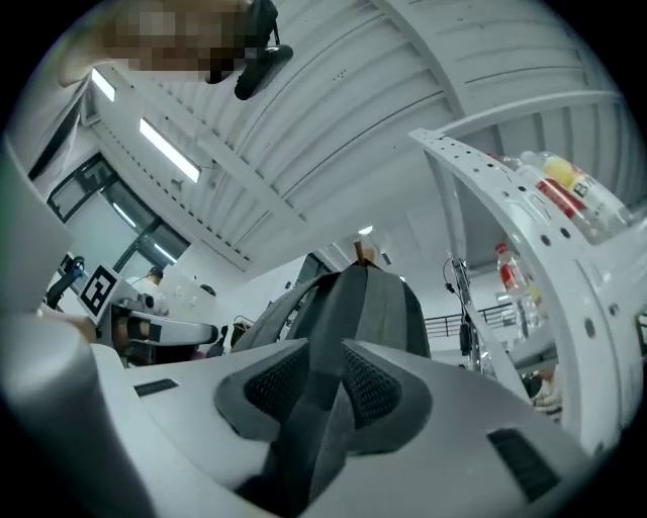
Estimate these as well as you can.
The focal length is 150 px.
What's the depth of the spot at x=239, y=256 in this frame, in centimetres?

310.4 centimetres.

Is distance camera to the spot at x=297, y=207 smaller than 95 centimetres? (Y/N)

N.

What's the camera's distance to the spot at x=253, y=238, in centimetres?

257.2 centimetres.

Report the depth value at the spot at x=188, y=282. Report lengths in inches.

77.4 inches.

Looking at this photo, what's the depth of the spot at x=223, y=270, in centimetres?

288.5 centimetres.

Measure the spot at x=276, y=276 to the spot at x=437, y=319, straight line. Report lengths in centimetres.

597.6 centimetres.

